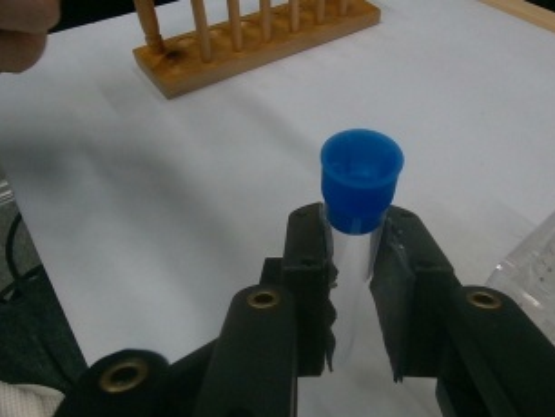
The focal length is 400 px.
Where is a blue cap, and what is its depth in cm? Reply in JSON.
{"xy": [360, 176], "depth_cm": 6.9}
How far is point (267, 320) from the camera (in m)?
0.07
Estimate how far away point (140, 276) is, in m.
0.22
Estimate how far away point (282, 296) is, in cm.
7.1
